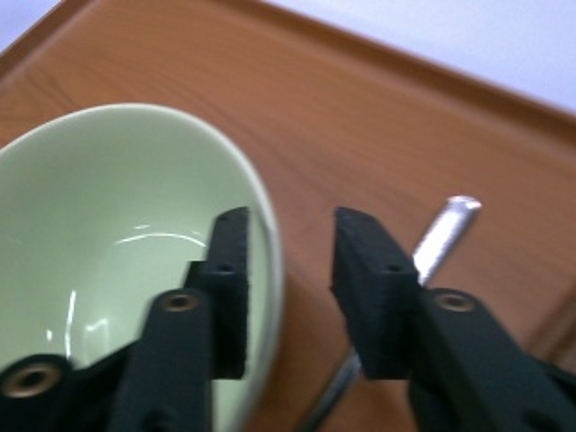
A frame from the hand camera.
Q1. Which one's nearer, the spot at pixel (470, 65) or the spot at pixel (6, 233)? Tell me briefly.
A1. The spot at pixel (6, 233) is nearer.

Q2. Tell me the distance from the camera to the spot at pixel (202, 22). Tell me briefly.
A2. Close to 23.8 centimetres.

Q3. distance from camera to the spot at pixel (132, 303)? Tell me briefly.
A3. About 15.9 centimetres from the camera.

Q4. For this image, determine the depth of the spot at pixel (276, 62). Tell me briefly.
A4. Maybe 20.9 centimetres.

